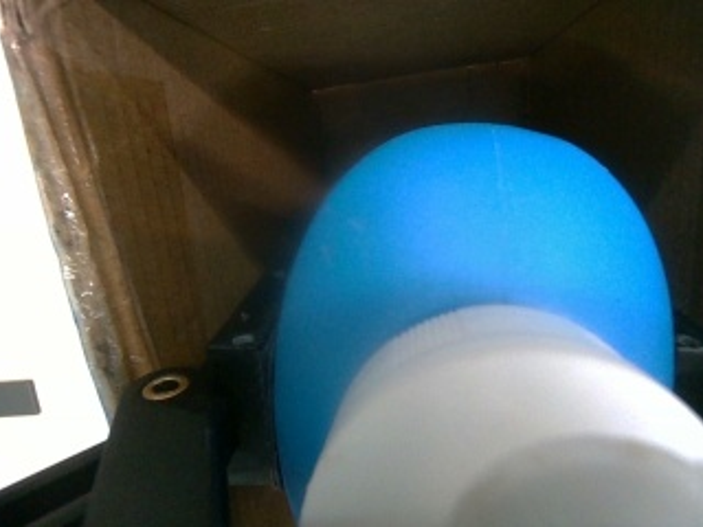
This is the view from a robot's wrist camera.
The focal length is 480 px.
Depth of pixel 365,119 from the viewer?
20.6 centimetres
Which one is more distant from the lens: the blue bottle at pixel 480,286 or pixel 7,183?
pixel 7,183
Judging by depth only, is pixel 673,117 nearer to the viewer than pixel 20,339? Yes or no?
yes
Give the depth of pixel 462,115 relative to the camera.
20.2 centimetres
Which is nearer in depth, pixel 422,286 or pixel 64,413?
pixel 422,286
